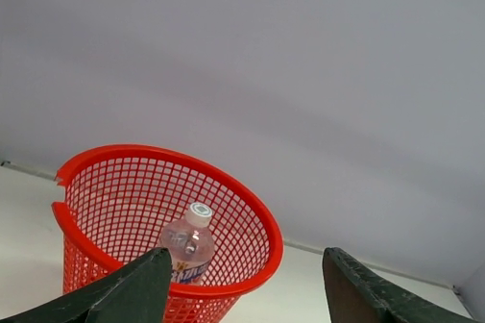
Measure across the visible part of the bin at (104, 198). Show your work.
True size ≈ 22.9 cm
Edge pixels: (73, 157), (227, 311)
Apparent size = √((227 - 73)² + (311 - 157)²) = 218 px
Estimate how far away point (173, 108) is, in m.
0.683
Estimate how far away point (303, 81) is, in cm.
68.2
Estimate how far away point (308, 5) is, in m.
0.610
